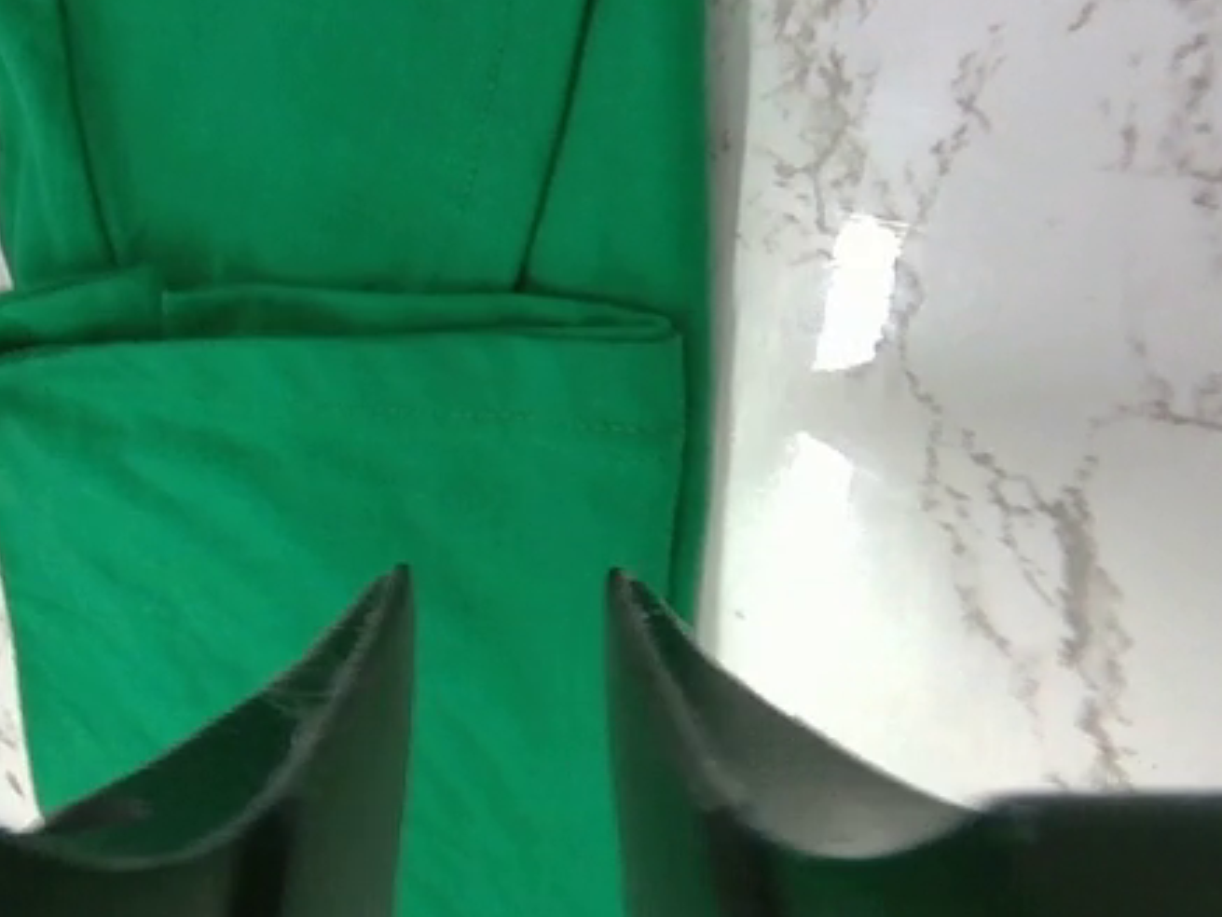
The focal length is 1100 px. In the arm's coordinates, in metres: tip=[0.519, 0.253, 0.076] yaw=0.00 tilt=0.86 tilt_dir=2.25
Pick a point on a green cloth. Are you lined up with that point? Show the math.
Green cloth: pixel (342, 54)
Going straight down, the gripper lands at: (693, 508)
Offset right in the picture ≈ -0.072 m
Offset up in the picture ≈ 0.080 m
Picture right, in the arm's axes = (cos(yaw), sin(yaw)) = (cos(0.00), sin(0.00)) = (1.000, 0.000)
Picture up, in the arm's axes = (-sin(yaw), cos(yaw)) = (0.000, 1.000)
Move = offset right * picture right + offset up * picture up = -0.072 * (1.000, 0.000) + 0.080 * (0.000, 1.000) = (-0.072, 0.080) m
Goal = tip + move = (0.519, 0.253) + (-0.072, 0.080) = (0.447, 0.333) m
Distance to move = sqrt((-0.072)^2 + 0.080^2) = 0.108 m
Lined up (within 0.02 m)? 0.108 >= 0.02, so no
